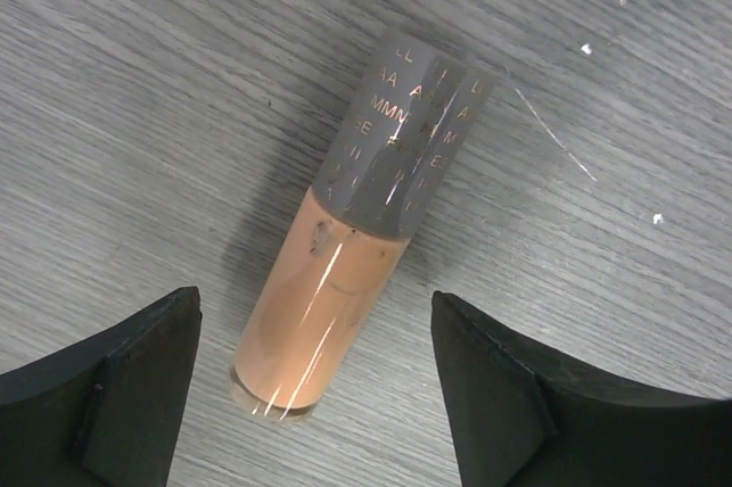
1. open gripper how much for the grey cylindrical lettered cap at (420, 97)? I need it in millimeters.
It measures about 28 mm.
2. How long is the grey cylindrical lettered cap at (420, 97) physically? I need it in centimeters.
That's around 4.6 cm.
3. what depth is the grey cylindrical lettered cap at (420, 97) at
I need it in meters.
Maybe 0.110 m.
